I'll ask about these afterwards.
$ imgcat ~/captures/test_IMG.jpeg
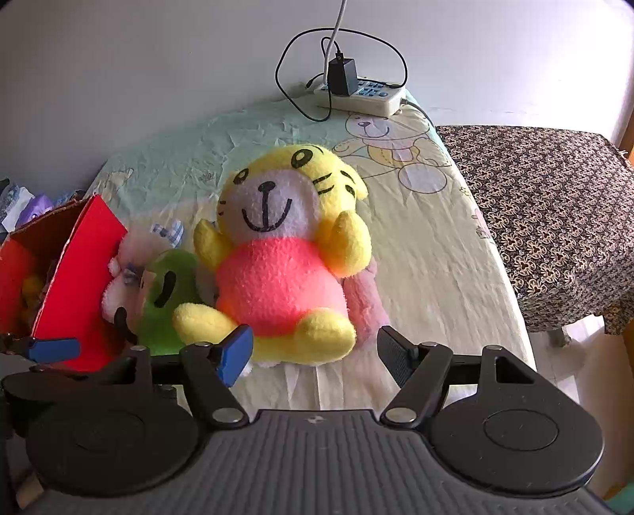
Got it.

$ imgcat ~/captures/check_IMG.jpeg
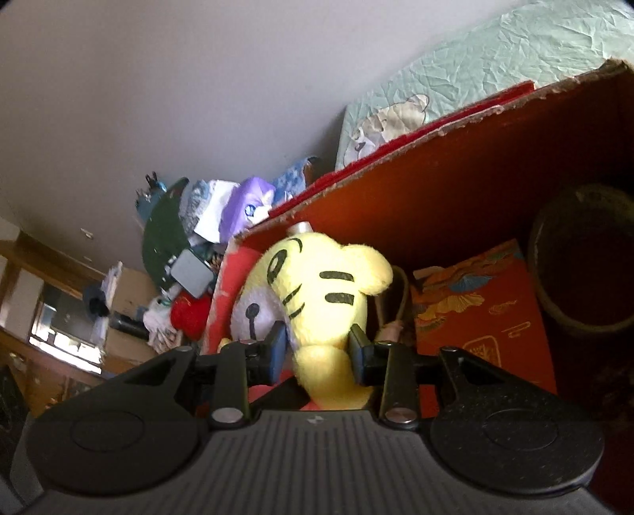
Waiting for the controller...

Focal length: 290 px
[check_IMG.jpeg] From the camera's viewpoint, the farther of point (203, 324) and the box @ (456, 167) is point (203, 324).
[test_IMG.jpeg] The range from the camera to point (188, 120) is 22.9 inches.
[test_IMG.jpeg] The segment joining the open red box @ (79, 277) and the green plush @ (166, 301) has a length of 4.6 inches.
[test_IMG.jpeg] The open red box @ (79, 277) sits 9.1 inches from the camera.
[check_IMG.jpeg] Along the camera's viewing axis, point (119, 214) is 40.1 inches out.
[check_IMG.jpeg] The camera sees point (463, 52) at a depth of 12.2 inches.
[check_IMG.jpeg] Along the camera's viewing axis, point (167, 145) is 26.0 inches out.
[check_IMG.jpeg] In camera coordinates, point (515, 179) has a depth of 4.9 inches.
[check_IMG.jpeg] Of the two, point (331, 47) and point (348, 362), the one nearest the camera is point (348, 362).
